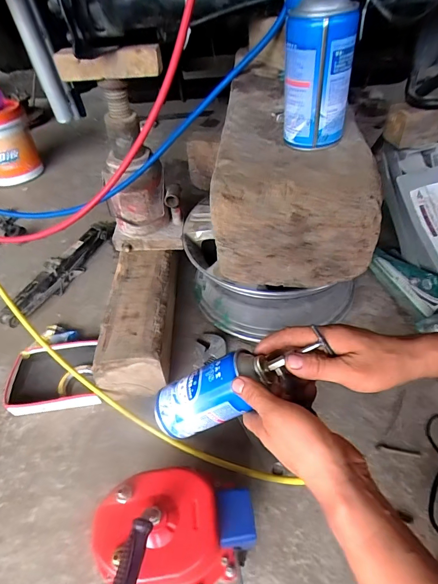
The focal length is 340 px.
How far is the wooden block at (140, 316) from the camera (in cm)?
83.8
